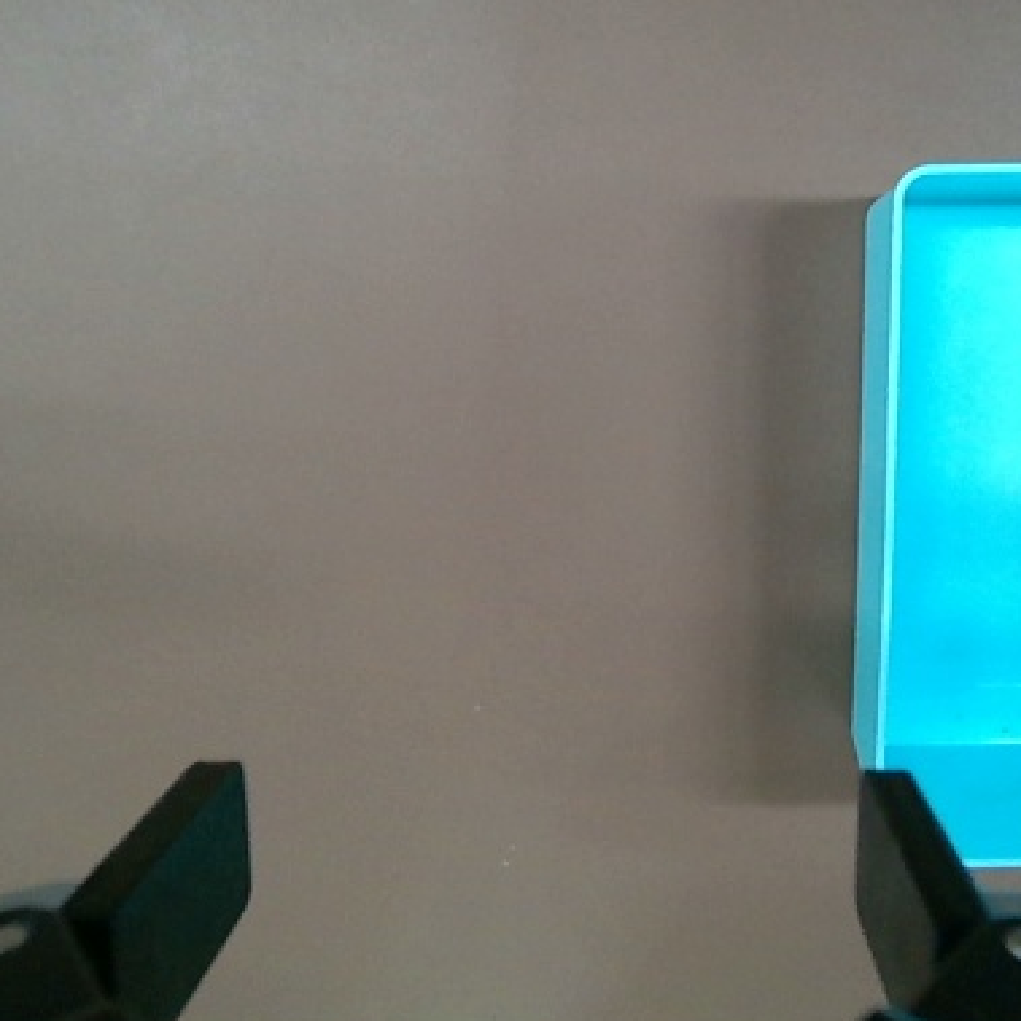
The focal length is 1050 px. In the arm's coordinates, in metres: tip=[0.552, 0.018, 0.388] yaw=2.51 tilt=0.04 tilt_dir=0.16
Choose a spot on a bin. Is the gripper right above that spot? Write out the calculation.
Bin: at (874, 491)
Where the gripper would land: (622, 421)
Offset right in the image ≈ 0.122 m
Offset up in the image ≈ -0.027 m
Image right, in the arm's axes = (cos(yaw), sin(yaw)) = (cos(2.51), sin(2.51)) = (-0.807, 0.590)
Image up, in the arm's axes = (-sin(yaw), cos(yaw)) = (-0.590, -0.807)
Move = offset right * image right + offset up * image up = 0.122 * (-0.807, 0.590) + (-0.027) * (-0.590, -0.807) = (-0.083, 0.094) m
Goal = tip + move = (0.552, 0.018) + (-0.083, 0.094) = (0.469, 0.112) m
Length of the move = sqrt((-0.083)^2 + 0.094^2) = 0.125 m
Lined up (within 0.02 m)? 0.125 >= 0.02, so no
